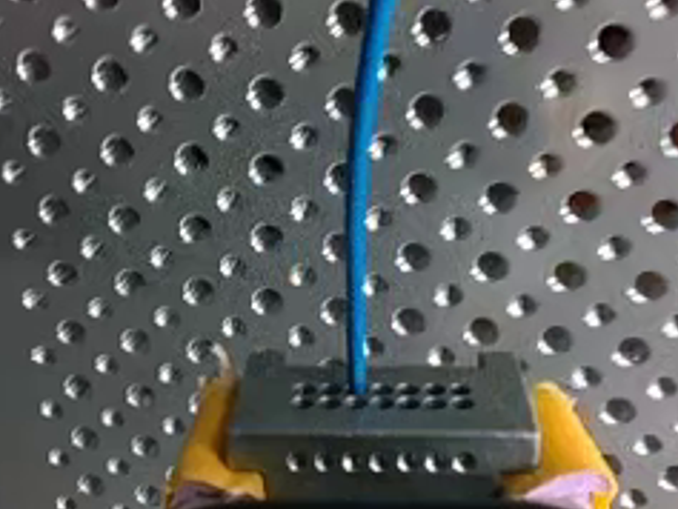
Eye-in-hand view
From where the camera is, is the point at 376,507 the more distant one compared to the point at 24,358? No
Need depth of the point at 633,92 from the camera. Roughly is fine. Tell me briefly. Somewhere near 20 cm.
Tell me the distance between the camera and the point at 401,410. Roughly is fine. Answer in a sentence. The depth is 12 cm.
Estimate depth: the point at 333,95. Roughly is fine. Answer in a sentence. I'd estimate 21 cm.
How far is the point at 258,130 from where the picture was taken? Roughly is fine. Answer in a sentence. The depth is 22 cm.
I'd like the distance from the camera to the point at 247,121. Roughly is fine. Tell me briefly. Roughly 22 cm.
